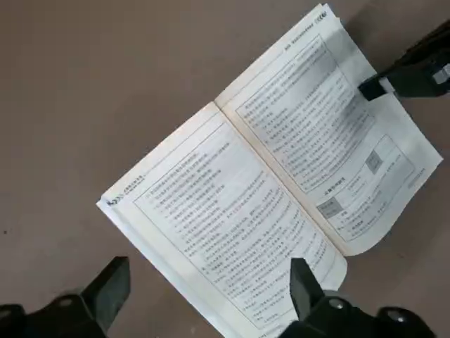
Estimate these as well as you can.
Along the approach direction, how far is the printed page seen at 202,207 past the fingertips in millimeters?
107

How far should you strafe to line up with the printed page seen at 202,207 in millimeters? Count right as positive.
-16

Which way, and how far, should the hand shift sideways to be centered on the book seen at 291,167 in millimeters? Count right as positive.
+75

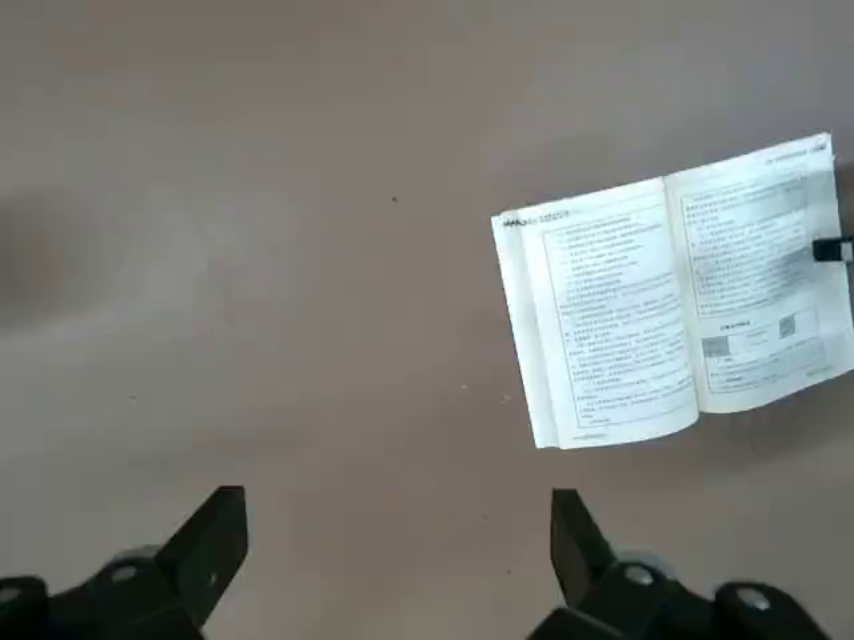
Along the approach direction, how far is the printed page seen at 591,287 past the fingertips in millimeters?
322

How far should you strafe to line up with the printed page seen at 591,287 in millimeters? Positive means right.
+150

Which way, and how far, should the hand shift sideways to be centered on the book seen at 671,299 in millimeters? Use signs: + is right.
+227

